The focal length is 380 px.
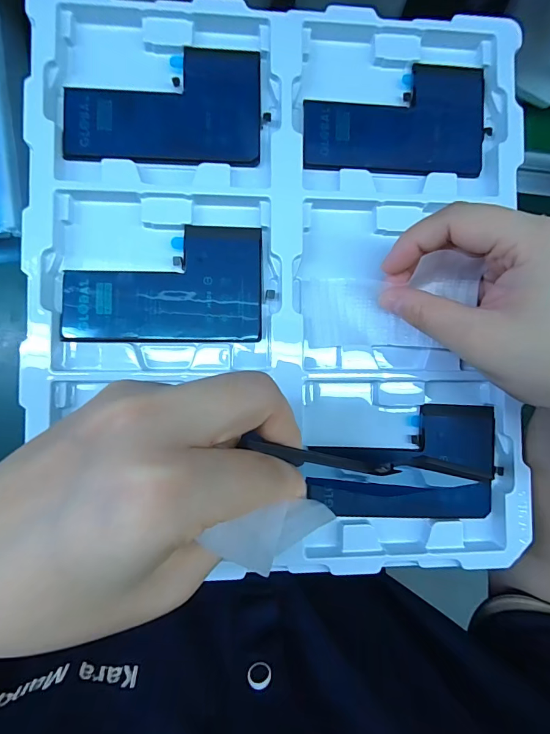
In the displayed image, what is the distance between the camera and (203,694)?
0.182m

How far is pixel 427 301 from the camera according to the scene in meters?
0.195

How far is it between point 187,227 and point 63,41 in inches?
4.80

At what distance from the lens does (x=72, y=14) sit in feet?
0.701

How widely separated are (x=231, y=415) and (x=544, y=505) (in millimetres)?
217

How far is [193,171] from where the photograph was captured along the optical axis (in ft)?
0.713

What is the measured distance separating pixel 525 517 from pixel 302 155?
244 mm

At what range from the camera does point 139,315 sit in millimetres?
213

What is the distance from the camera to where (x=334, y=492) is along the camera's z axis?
22.0cm

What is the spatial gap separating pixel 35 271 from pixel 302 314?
0.144 meters

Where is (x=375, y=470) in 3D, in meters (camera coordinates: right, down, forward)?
(0.044, 0.045, 0.169)

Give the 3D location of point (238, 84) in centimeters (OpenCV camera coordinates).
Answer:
(-2.1, -16.3, 22.1)

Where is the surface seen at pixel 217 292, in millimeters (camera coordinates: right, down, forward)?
(-32, -42, 217)

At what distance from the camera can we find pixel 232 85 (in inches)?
8.71

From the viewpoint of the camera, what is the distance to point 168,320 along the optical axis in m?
0.215

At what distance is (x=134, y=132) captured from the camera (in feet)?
0.708

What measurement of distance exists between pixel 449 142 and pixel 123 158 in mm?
191

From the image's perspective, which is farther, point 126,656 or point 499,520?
point 499,520

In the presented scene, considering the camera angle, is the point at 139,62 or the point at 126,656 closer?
the point at 126,656

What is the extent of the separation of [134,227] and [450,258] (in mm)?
171
